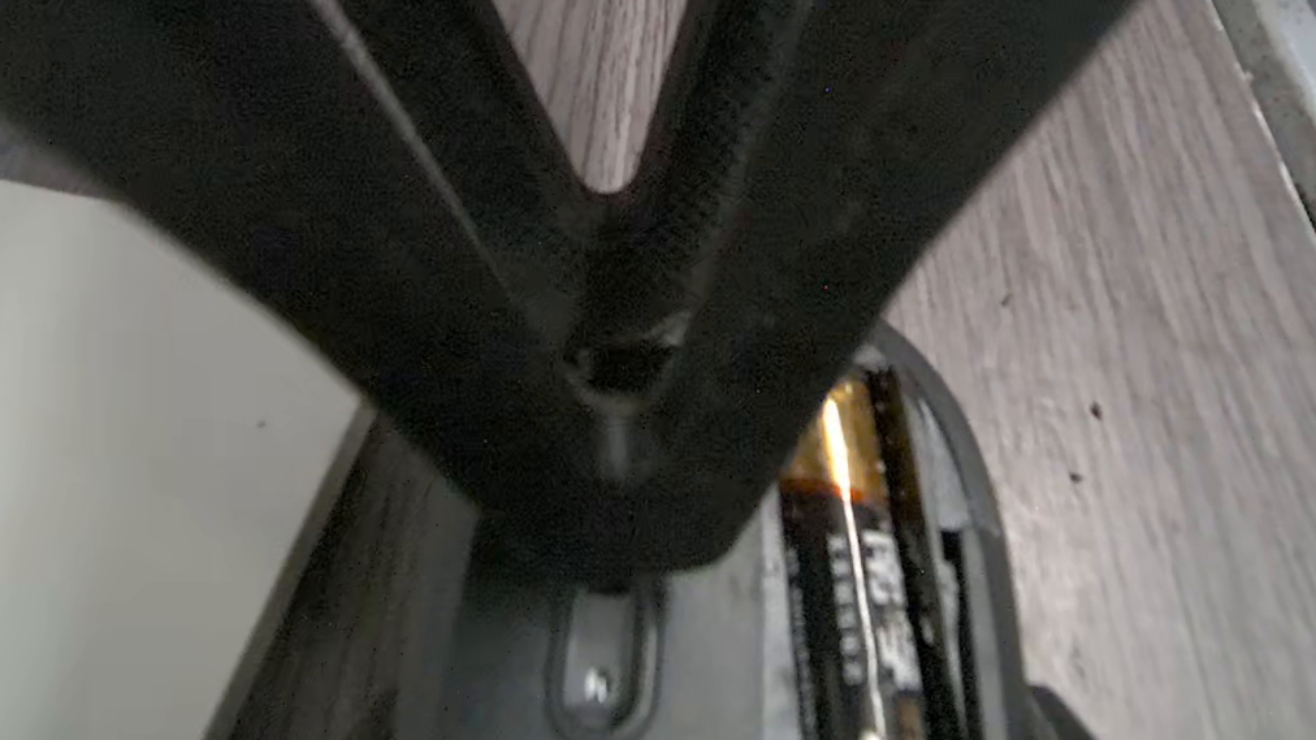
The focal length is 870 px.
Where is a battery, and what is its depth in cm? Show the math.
Position in the image: (857, 656)
Opposite edges: (792, 600), (907, 587)
Size in pixels = sqrt((907 - 792)^2 + (600 - 587)^2) = 116 px
Actual size ≈ 1.1 cm
Depth = focal length * actual size / size in pixels = 870 * 1.1 / 116 = 8.3 cm
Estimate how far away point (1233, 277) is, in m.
0.140
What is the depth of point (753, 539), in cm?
8.1
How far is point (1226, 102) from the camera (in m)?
0.163
